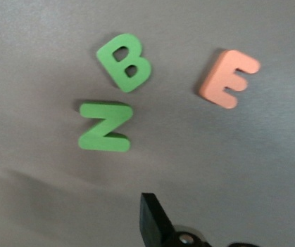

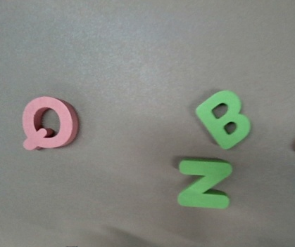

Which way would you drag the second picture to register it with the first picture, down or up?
up

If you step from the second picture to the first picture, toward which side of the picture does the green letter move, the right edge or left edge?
left edge

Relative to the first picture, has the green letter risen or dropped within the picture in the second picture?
dropped

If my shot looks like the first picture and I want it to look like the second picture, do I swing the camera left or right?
left

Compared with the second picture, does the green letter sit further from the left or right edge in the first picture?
right

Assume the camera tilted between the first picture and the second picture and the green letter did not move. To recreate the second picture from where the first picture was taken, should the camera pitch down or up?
up

